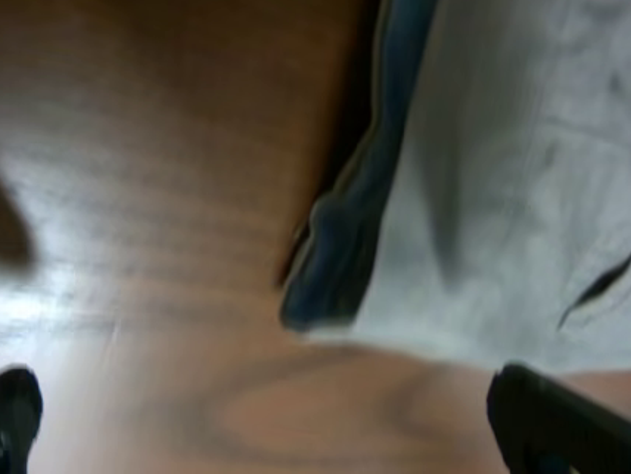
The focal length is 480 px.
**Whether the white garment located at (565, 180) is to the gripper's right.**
yes

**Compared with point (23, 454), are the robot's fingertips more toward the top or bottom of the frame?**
top

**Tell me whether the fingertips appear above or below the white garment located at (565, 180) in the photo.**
below

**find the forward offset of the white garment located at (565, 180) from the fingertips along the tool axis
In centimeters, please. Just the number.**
8.9

